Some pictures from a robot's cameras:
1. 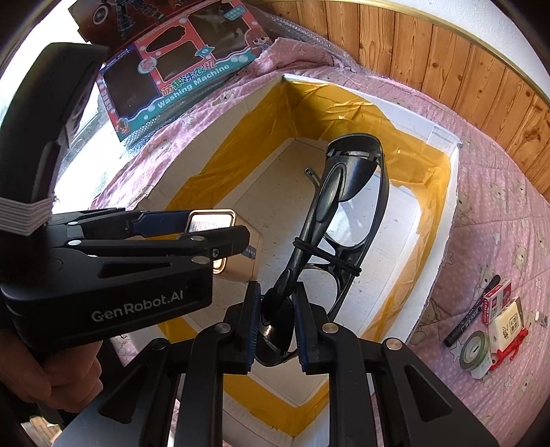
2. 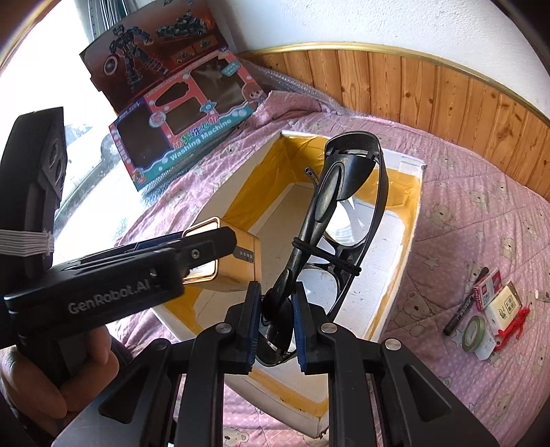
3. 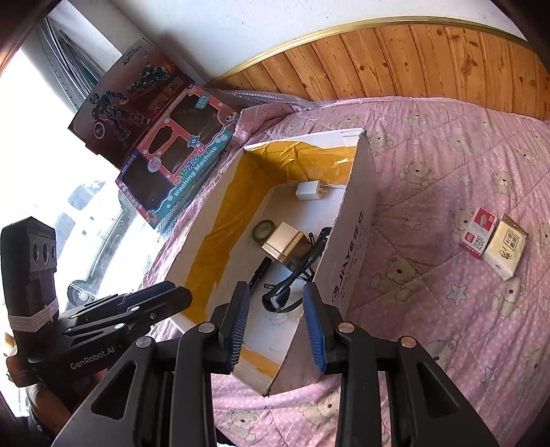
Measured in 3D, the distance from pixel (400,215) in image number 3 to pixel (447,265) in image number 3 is 104 millimetres.
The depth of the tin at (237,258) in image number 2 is 150 millimetres.
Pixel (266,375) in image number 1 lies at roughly 190 millimetres from the camera.
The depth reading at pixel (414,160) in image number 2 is 213 millimetres.
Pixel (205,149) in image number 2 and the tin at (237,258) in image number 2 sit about 510 millimetres from each other.
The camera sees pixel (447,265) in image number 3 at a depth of 199 millimetres.
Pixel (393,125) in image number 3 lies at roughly 371 millimetres from the camera.
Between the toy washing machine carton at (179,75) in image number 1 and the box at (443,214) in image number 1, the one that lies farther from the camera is the toy washing machine carton.
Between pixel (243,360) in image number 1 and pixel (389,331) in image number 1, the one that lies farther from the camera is pixel (389,331) in image number 1.
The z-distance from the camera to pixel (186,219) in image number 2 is 422 millimetres.
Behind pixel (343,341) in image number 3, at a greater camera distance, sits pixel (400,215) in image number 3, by 199 millimetres.
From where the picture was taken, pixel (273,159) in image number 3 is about 359 millimetres away.
